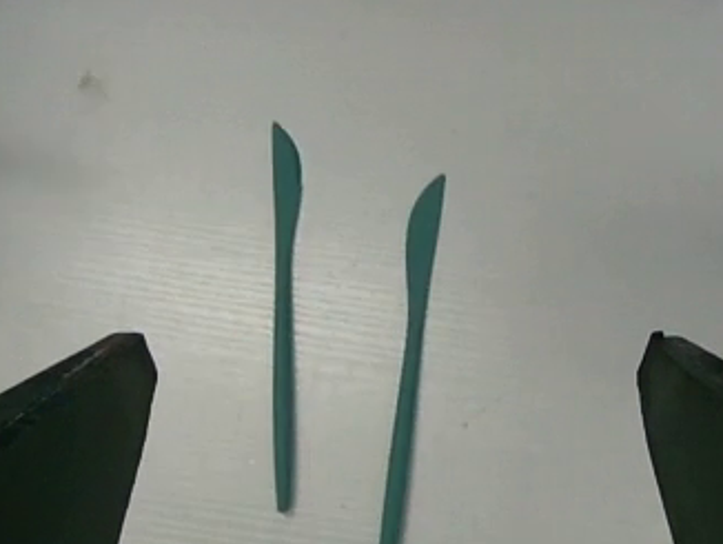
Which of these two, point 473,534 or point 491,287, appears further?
point 491,287

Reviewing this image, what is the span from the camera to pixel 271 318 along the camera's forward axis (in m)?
0.41

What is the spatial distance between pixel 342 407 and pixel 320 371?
1.9 centimetres

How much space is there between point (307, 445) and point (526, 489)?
9.6cm

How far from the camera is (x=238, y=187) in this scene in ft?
1.42

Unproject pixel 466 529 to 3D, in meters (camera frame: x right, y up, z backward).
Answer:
(0.044, -0.106, -0.364)

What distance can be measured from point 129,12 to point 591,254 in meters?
0.28

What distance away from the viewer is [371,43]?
0.45m

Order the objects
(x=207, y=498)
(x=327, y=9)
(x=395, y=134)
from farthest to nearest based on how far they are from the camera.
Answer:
(x=327, y=9) → (x=395, y=134) → (x=207, y=498)

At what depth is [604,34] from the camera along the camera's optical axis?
0.42 m

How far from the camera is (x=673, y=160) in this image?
0.40 metres

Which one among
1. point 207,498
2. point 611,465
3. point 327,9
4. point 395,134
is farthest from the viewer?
point 327,9

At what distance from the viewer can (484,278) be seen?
395 millimetres

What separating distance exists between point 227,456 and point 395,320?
0.314 feet

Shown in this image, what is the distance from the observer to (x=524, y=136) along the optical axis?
1.355ft

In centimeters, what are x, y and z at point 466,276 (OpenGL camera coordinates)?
(4.8, -0.2, -39.7)

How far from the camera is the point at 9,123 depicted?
0.47 meters

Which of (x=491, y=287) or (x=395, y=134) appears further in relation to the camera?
(x=395, y=134)

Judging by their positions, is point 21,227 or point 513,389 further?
point 21,227

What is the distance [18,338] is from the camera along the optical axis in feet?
1.42

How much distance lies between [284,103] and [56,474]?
1.148 ft

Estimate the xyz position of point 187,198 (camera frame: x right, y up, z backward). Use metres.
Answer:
(-0.086, 0.037, -0.438)

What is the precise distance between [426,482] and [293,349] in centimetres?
8.5
